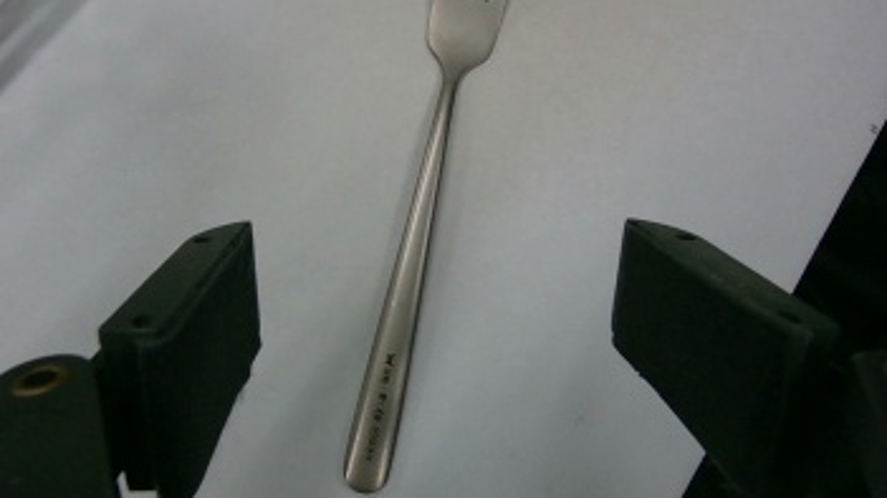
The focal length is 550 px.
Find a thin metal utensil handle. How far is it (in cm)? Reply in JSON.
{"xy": [377, 418], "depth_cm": 15.7}
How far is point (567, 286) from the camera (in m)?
0.168
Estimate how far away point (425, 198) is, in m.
0.173
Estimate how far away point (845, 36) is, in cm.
19.1
